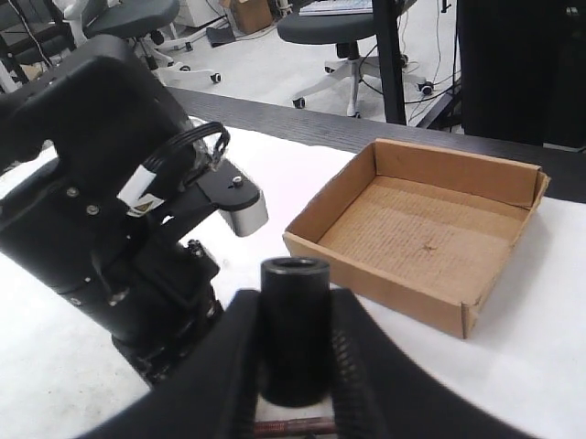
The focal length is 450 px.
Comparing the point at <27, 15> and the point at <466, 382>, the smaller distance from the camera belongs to the point at <466, 382>.
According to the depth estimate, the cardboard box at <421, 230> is 0.39 m from the camera.
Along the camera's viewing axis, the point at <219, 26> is 3.43 m out.
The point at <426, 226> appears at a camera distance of 0.39 m.
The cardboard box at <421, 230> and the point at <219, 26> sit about 3.39 m from each other.
